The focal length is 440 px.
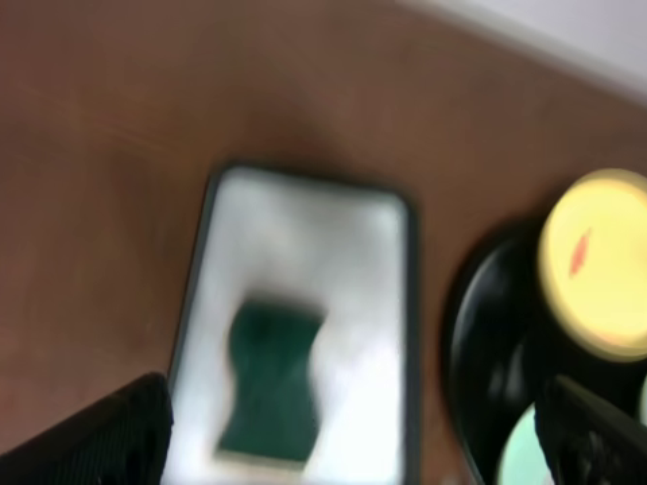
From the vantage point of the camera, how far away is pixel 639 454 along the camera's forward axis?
6.0cm

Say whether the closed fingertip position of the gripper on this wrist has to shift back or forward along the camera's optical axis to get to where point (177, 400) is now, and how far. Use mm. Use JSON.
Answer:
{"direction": "forward", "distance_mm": 227}

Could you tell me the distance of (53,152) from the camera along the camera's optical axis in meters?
0.379

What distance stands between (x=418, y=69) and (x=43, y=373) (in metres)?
0.463

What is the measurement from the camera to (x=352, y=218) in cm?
39.6

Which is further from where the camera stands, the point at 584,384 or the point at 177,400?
the point at 584,384

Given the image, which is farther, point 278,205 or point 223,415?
point 278,205

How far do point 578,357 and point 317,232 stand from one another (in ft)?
0.934

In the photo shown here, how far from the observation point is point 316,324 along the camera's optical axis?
36.0 centimetres

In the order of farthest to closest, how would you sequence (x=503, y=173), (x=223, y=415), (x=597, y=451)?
(x=503, y=173), (x=223, y=415), (x=597, y=451)

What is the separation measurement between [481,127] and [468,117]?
1.9cm

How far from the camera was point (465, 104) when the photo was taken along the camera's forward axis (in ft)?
1.635

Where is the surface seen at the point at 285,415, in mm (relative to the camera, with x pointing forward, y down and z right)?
(328, 129, -28)

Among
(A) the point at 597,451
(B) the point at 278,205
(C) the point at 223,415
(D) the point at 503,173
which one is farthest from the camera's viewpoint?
(D) the point at 503,173

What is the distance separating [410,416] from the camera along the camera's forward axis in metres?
0.349

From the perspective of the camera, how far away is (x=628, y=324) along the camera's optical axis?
426mm

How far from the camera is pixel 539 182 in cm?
48.3

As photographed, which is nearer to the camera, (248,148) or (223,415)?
(223,415)

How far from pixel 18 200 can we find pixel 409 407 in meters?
0.353

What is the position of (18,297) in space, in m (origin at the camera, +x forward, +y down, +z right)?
(0.337, 0.040, -0.224)

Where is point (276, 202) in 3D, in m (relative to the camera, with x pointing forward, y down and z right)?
(0.386, -0.035, -0.040)

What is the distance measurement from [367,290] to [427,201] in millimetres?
125

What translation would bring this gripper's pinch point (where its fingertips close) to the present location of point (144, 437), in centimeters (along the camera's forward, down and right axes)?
(-0.8, 0.4, -4.0)

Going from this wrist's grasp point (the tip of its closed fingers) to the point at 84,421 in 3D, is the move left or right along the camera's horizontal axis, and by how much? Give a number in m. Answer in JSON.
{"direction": "left", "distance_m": 0.044}

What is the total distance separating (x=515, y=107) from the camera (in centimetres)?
51.5

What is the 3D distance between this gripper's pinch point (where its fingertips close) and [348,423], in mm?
264
